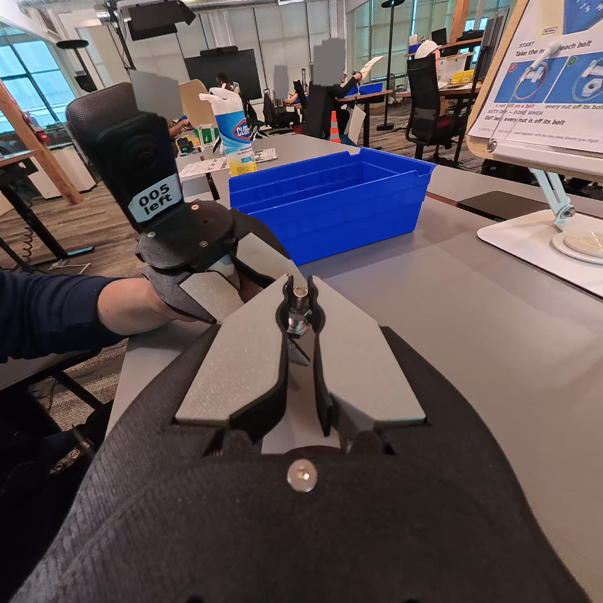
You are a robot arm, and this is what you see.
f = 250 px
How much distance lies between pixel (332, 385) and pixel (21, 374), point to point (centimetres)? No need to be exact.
My estimate is 54 centimetres.
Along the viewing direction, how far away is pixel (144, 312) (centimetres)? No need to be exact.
Roughly 29 centimetres.
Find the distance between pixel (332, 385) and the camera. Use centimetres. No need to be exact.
About 7 centimetres.
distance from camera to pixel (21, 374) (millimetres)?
I'd estimate 382 millimetres.
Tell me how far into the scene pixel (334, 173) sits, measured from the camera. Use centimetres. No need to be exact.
The depth is 52 centimetres.
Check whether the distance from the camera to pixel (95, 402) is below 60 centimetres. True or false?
false
